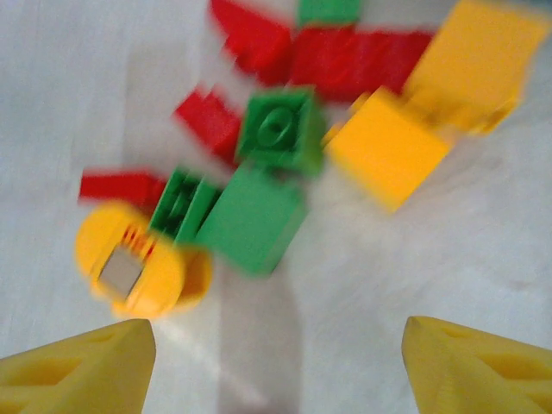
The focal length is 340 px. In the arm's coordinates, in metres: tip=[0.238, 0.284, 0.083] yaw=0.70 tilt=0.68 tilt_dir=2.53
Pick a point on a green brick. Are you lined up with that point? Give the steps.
Green brick: pixel (254, 220)
Where the gripper would land, going straight down: (307, 309)
Offset right in the image ≈ -0.018 m
Offset up in the image ≈ 0.040 m
Image right, in the arm's axes = (cos(yaw), sin(yaw)) = (cos(0.70), sin(0.70)) = (0.765, 0.644)
Image up, in the arm's axes = (-sin(yaw), cos(yaw)) = (-0.644, 0.765)
Move = offset right × image right + offset up × image up = -0.018 × (0.765, 0.644) + 0.040 × (-0.644, 0.765) = (-0.040, 0.019) m
New position = tip + move = (0.238, 0.284) + (-0.040, 0.019) = (0.198, 0.303) m
Distance to move = √((-0.040)² + 0.019²) = 0.044 m
Lined up (within 0.02 m)? 0.044 ≥ 0.02, so no
